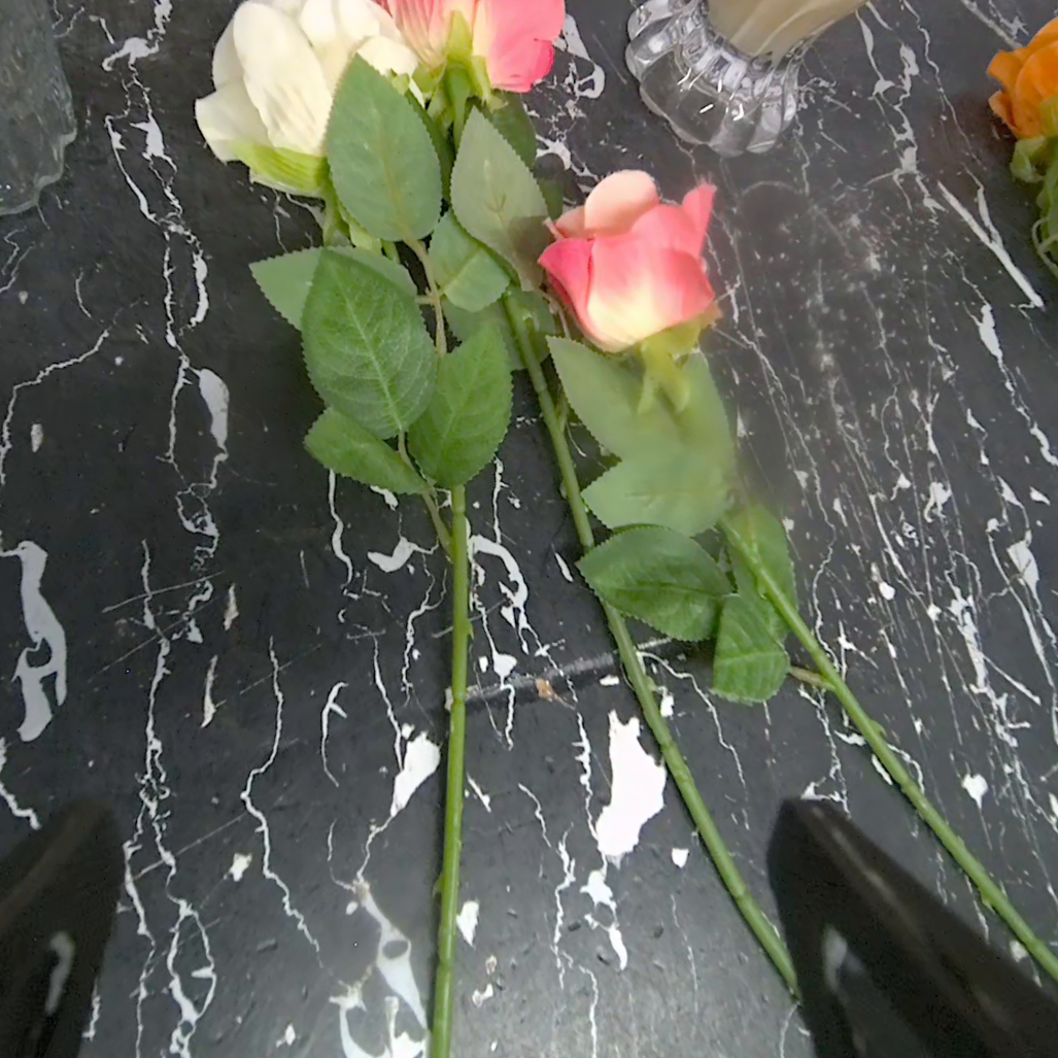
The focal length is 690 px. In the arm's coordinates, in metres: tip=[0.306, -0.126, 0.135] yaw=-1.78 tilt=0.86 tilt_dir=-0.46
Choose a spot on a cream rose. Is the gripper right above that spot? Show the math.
Cream rose: at (287, 82)
Going straight down, the gripper lands at: (336, 773)
Offset right in the picture ≈ -0.033 m
Offset up in the picture ≈ 0.203 m
Picture right, in the arm's axes = (cos(yaw), sin(yaw)) = (cos(-1.78), sin(-1.78)) = (-0.208, -0.978)
Picture up, in the arm's axes = (-sin(yaw), cos(yaw)) = (0.978, -0.208)
Move = offset right × picture right + offset up × picture up = -0.033 × (-0.208, -0.978) + 0.203 × (0.978, -0.208) = (0.205, -0.010) m
Goal = tip + move = (0.306, -0.126) + (0.205, -0.010) = (0.511, -0.136) m
Length of the move = √(0.205² + (-0.010)²) = 0.205 m
Lined up (within 0.02 m)? 0.205 ≥ 0.02, so no
